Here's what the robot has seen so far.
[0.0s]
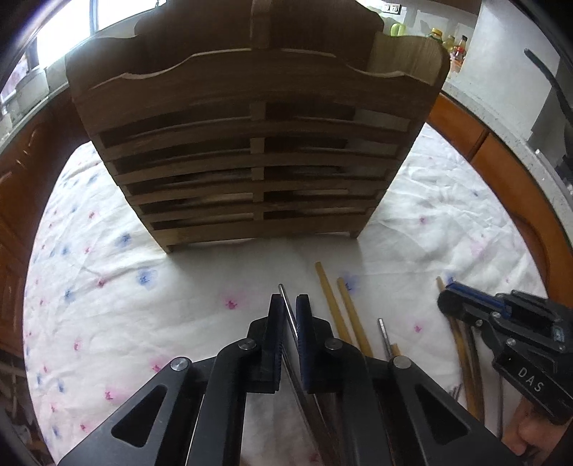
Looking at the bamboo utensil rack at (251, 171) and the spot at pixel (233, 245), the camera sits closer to the bamboo utensil rack at (251, 171).
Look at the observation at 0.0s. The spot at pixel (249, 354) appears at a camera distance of 7.7 cm.
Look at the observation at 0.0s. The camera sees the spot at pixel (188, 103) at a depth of 6.6 cm.
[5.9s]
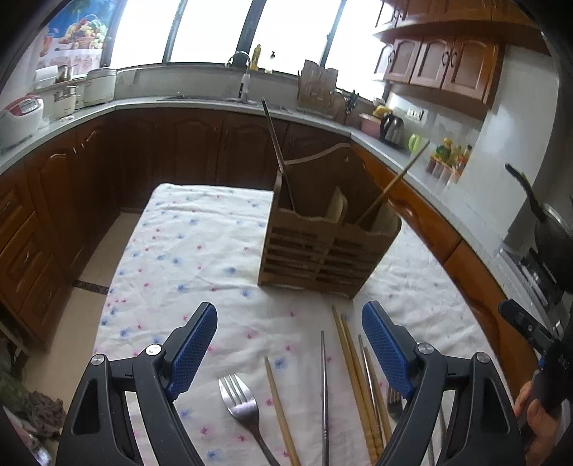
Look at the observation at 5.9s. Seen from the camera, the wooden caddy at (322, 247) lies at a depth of 24.1 cm.
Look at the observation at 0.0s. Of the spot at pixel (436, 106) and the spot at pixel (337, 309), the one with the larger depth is the spot at pixel (436, 106).
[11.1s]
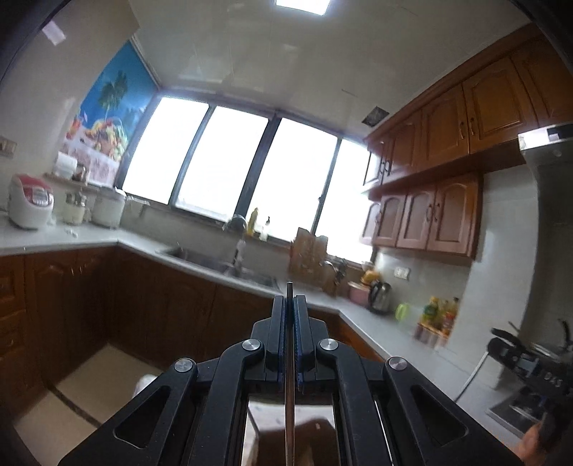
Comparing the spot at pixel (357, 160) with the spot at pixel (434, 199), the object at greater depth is the spot at pixel (357, 160).
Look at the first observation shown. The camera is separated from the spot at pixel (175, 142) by 8.2 cm.
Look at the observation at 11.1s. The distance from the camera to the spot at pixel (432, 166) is 92.8 cm.
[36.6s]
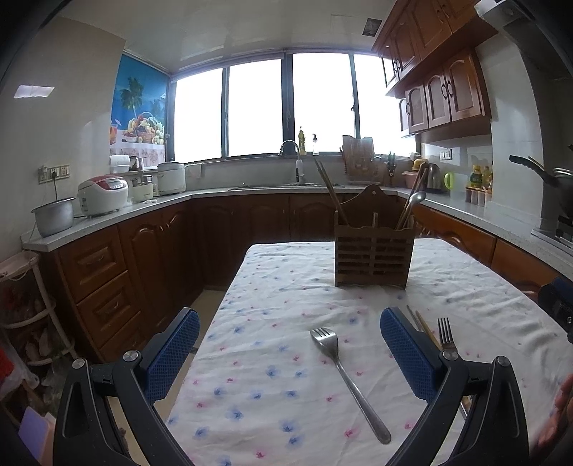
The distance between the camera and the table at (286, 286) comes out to 40.4 cm.
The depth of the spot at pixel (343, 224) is 38.8 cm.
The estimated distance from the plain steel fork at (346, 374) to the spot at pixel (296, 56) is 250.8 cm.
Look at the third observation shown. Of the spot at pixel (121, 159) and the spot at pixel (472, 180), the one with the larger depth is the spot at pixel (121, 159).
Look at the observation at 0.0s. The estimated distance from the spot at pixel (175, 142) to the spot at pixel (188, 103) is 2.1 cm.
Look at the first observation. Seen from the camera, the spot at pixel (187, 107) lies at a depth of 6.8 cm.
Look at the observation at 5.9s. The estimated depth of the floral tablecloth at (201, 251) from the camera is 31.0 cm.
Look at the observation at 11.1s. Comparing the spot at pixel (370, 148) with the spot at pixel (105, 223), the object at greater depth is the spot at pixel (370, 148).
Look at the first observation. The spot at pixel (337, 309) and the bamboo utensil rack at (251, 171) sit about 10.8 cm from each other.
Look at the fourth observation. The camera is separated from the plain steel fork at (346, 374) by 21.0 cm.
